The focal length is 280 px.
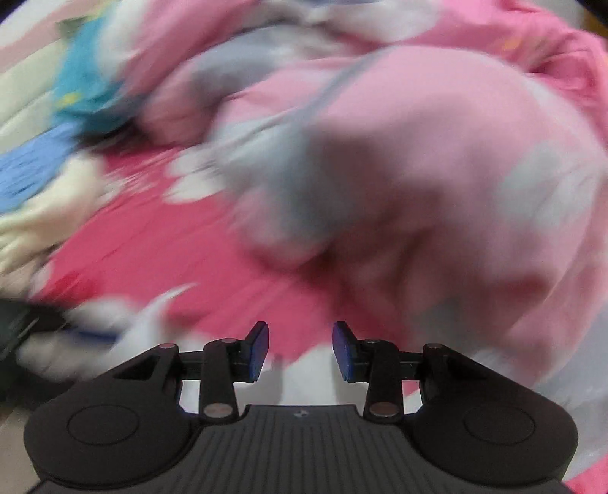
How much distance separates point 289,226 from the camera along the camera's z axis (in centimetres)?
21.8

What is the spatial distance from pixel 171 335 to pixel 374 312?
0.579ft

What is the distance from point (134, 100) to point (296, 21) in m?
0.309

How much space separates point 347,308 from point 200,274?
147mm

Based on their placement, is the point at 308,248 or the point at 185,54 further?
the point at 185,54

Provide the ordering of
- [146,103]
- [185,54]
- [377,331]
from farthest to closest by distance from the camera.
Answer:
[146,103] → [185,54] → [377,331]

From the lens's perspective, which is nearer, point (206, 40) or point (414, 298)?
point (414, 298)

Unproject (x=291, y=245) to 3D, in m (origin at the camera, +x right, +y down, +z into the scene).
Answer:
(-0.008, -0.014, 0.229)

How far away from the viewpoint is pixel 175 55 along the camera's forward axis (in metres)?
0.313

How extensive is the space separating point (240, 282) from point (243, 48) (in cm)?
31.8

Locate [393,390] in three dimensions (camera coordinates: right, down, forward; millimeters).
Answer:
(24, 33, 66)

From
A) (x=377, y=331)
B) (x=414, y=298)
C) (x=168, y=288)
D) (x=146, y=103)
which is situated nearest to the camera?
(x=414, y=298)

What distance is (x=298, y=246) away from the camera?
22.9cm

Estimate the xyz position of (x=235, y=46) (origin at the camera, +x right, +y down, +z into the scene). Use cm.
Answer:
(-9.3, -30.2, 30.7)

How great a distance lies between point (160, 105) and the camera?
396 millimetres

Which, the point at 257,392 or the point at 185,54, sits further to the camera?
the point at 185,54

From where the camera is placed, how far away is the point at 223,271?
0.272 meters

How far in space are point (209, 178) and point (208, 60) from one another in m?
0.182

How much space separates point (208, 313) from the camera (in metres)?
0.244

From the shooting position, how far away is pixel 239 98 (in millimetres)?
260

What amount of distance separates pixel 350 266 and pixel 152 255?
0.221m

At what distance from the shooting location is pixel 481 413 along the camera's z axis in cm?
4.9

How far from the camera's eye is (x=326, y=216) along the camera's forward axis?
0.627 feet
